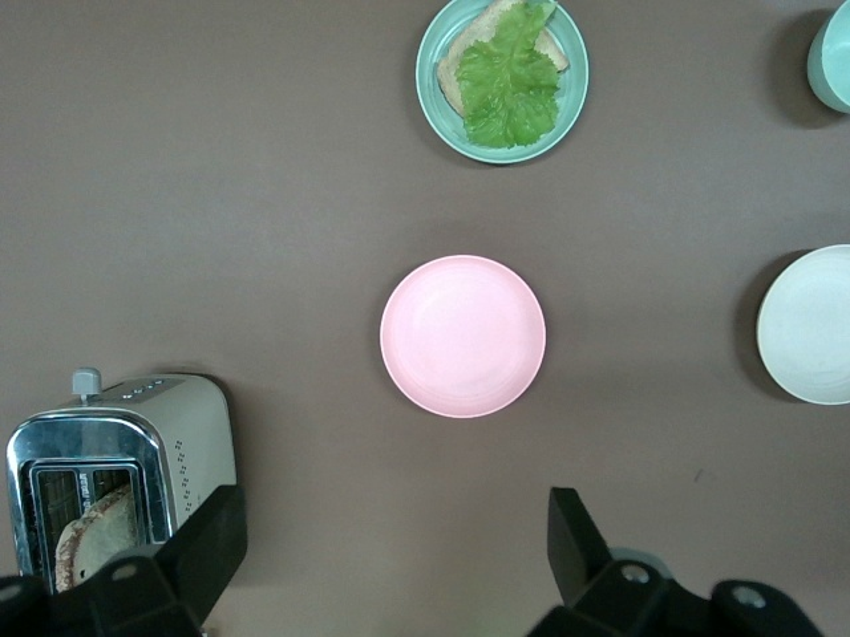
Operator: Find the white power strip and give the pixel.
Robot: not found
